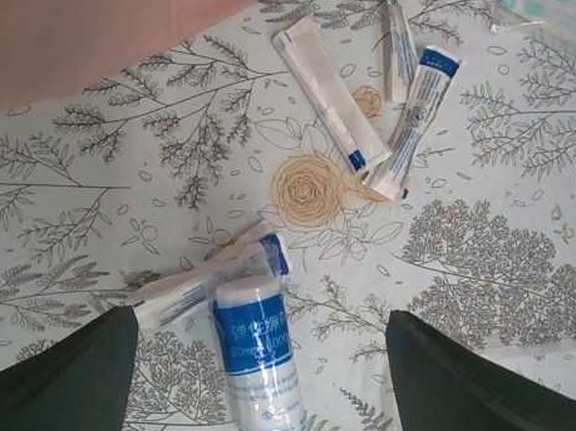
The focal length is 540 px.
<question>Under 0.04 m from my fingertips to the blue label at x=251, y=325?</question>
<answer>no</answer>
